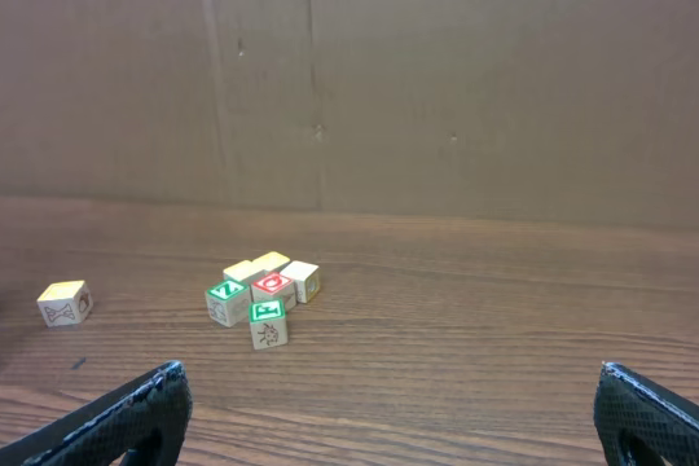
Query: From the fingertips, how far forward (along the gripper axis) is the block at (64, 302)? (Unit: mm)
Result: 252 millimeters
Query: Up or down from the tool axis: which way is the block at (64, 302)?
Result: down
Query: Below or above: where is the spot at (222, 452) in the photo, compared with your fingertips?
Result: below
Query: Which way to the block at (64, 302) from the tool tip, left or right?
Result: left
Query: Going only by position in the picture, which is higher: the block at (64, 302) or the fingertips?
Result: the block at (64, 302)
